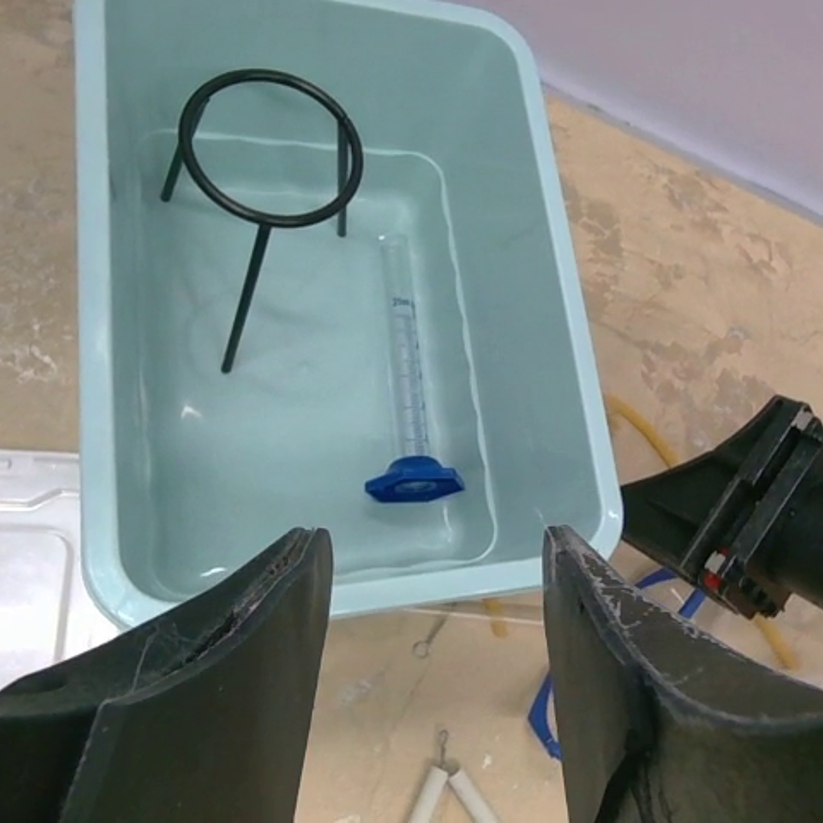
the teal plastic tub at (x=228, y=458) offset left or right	13 centimetres to the left.
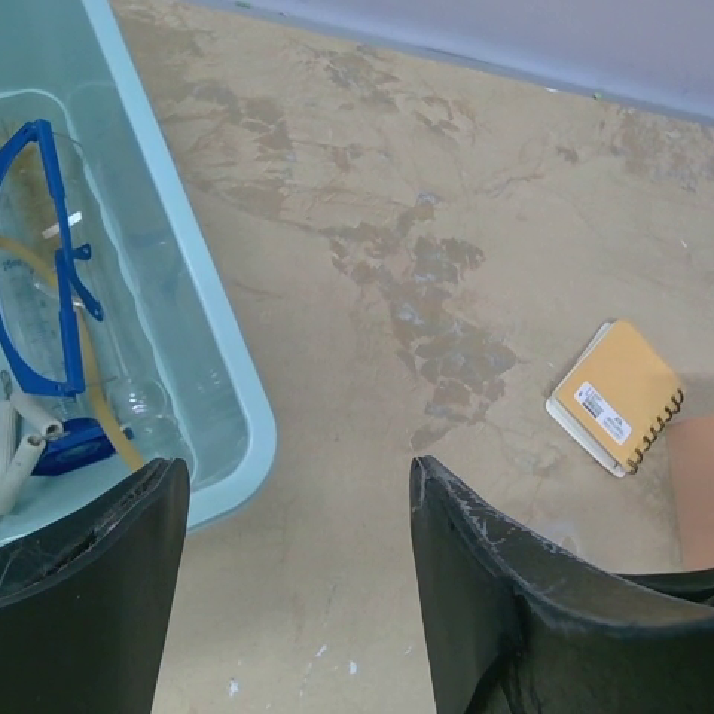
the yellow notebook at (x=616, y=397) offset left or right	23 centimetres to the right.
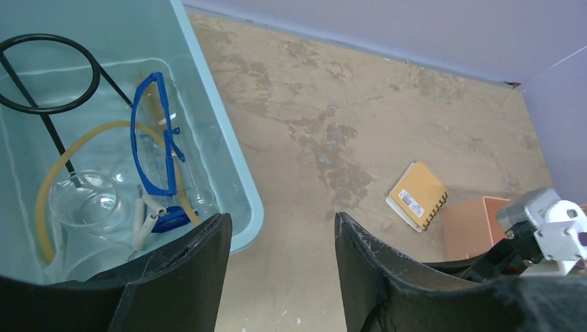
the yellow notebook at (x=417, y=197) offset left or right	21 centimetres to the right.
